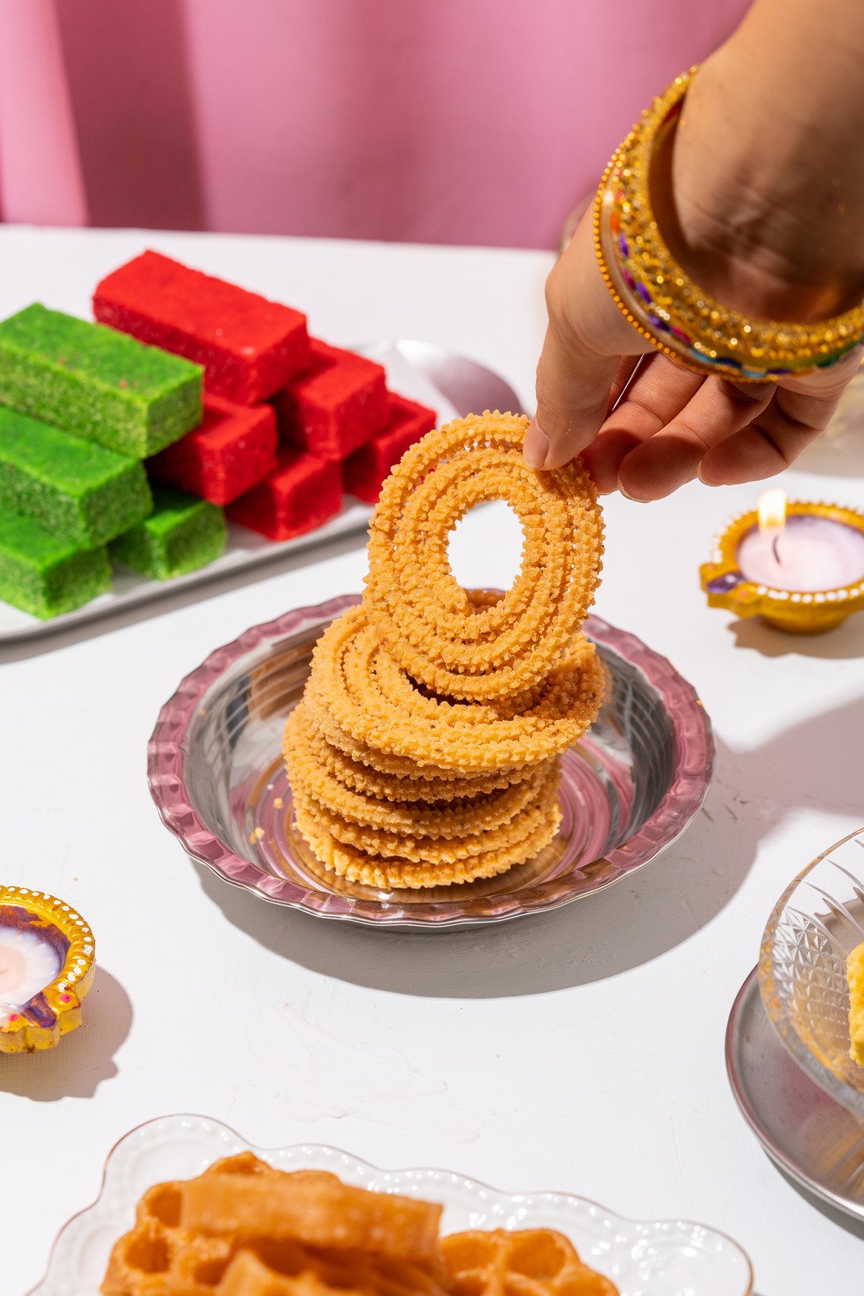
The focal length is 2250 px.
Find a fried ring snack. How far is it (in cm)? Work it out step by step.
Location: (438, 722)
Endpoints: (306, 688), (589, 725)
Span in pixels = √((589 − 306)² + (725 − 688)²) = 285 px
Physical span ≈ 8.0 cm
Distance from the camera = focal length × physical span ÷ span in pixels = 2250 × 8.0 ÷ 285 = 63.2 cm
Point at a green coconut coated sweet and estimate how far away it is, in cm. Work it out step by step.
Location: (172, 537)
Endpoints: (114, 560), (224, 515)
Span in pixels = √((224 − 114)² + (560 − 515)²) = 119 px
Physical span ≈ 4.2 cm
Distance from the camera = focal length × physical span ÷ span in pixels = 2250 × 4.2 ÷ 119 = 79.4 cm
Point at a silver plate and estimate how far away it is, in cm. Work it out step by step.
Location: (276, 859)
Endpoints: (148, 774), (704, 790)
Span in pixels = √((704 − 148)² + (790 − 774)²) = 556 px
Physical span ≈ 16.8 cm
Distance from the camera = focal length × physical span ÷ span in pixels = 2250 × 16.8 ÷ 556 = 68.0 cm
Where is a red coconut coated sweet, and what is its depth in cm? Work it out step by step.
Location: (207, 324)
Endpoints: (104, 280), (304, 368)
Span in pixels = √((304 − 104)² + (368 − 280)²) = 219 px
Physical span ≈ 8.0 cm
Distance from the camera = focal length × physical span ÷ span in pixels = 2250 × 8.0 ÷ 219 = 82.2 cm
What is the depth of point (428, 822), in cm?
63.6
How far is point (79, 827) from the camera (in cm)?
68.7
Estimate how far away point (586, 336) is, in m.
0.58
